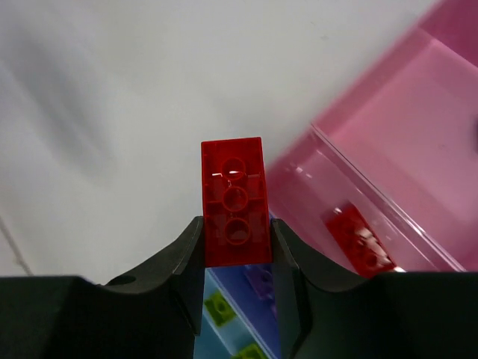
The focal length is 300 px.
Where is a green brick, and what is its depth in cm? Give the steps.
Position in the image: (218, 307)
Endpoints: (210, 296), (227, 322)
Size in the image = √((227 - 210)² + (322 - 296)²) = 31 px
Physical size ≈ 3.1 cm
Depth = focal length · physical size / size in the image = 300 · 3.1 / 31 = 30.0 cm
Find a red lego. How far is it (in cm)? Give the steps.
Position in the image: (234, 194)
Endpoints: (229, 140), (239, 264)
Size in the image = √((239 - 229)² + (264 - 140)²) = 124 px
Physical size ≈ 6.2 cm
Depth = focal length · physical size / size in the image = 300 · 6.2 / 124 = 15.0 cm
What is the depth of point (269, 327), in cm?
25.9
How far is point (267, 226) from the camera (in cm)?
13.6
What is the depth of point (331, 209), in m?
0.29
